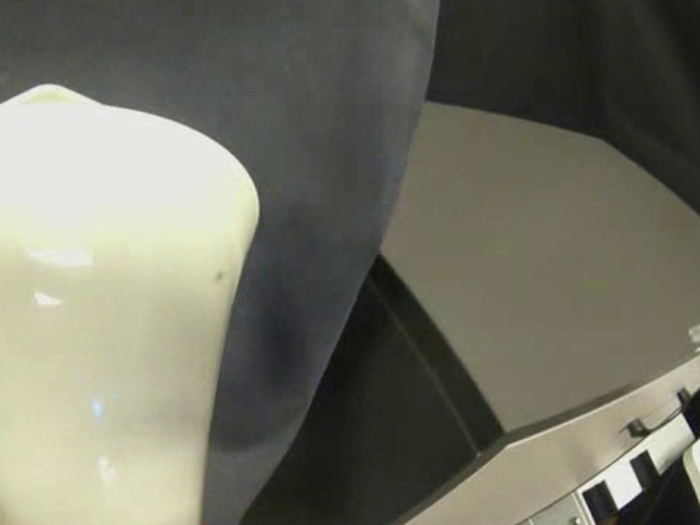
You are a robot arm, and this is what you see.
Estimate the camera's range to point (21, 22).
9.0 cm
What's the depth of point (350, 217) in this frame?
16.1 cm
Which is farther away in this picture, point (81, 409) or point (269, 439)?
Point (269, 439)
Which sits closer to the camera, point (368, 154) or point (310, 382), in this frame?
Point (368, 154)
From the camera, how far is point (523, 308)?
21.9 cm
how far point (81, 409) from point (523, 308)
18.8 cm
